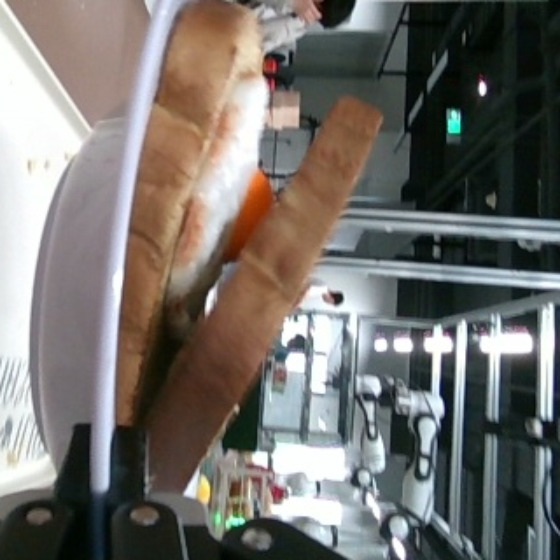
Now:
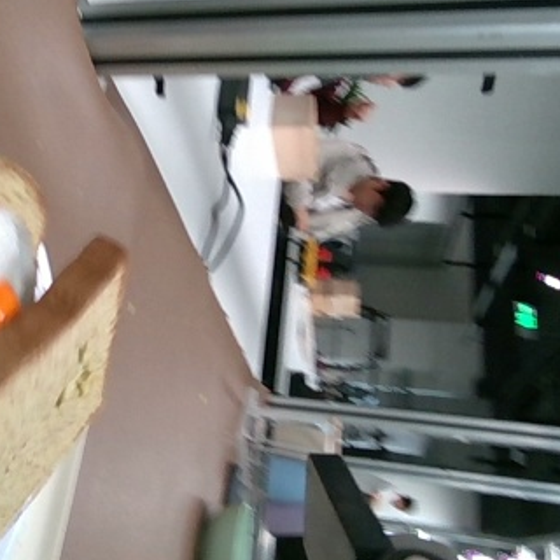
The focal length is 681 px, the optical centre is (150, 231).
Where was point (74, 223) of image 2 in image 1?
[78, 35]
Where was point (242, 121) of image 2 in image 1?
out of view
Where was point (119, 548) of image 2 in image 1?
hidden
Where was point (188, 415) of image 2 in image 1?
hidden
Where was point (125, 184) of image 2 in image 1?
[115, 1]
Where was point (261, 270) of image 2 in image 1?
hidden
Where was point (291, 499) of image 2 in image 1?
hidden
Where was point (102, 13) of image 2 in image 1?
out of view
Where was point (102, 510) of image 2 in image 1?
hidden
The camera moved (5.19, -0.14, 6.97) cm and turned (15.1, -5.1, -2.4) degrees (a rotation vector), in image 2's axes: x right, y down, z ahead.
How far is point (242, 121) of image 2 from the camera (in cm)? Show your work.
Match in image 1: out of view, so can't triangulate
Depth ≈ 104.7 cm
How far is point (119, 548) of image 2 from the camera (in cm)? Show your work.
Match in image 1: hidden, so can't triangulate
Depth ≈ 61.7 cm
